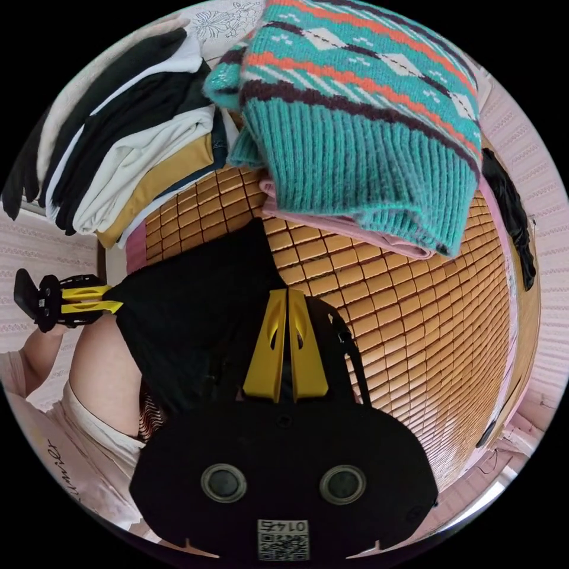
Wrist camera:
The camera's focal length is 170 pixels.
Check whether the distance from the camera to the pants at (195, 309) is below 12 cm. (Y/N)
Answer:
N
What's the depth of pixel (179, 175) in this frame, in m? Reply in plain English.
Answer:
The camera sees pixel (179, 175) at a depth of 0.194 m.
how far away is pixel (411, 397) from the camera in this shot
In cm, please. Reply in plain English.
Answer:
Looking through the camera, pixel (411, 397) is about 20.2 cm away.
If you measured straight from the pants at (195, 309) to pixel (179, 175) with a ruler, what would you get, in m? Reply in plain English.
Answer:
A string stretched from the pants at (195, 309) to pixel (179, 175) would measure 0.212 m.
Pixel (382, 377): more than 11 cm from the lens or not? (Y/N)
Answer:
Y
